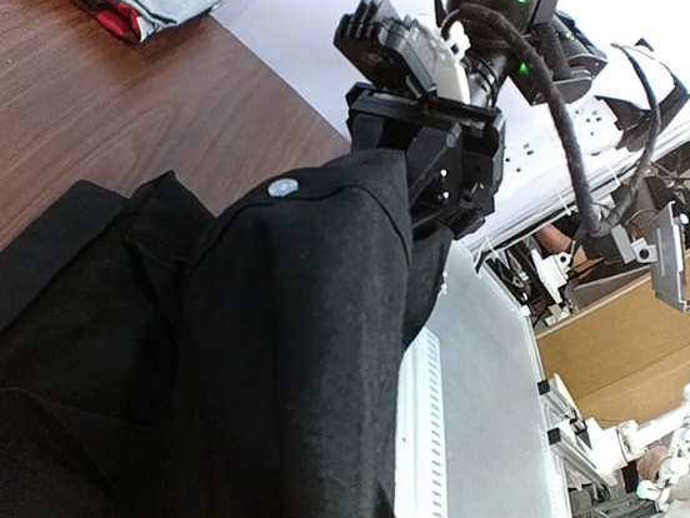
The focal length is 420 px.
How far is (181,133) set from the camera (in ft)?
1.154

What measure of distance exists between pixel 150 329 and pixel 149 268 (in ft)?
0.126

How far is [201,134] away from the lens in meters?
0.374

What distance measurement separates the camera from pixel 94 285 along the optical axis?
0.694 feet

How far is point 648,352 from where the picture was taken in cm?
211.8

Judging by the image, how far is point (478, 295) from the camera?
2.385 ft

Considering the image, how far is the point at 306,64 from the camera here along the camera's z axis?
61.1 cm

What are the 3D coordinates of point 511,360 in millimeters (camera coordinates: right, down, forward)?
(303, 182, 706)

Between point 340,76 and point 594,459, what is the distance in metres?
0.964

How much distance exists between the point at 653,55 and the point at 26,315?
60.3 centimetres

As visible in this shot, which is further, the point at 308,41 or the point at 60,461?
the point at 308,41

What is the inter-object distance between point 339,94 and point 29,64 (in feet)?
1.555

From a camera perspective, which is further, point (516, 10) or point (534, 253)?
point (534, 253)

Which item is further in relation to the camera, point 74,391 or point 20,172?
point 20,172

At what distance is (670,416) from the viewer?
75.2cm

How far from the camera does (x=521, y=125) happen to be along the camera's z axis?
55.8 cm

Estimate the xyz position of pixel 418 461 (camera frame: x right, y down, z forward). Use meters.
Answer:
(0.069, 0.190, 0.362)
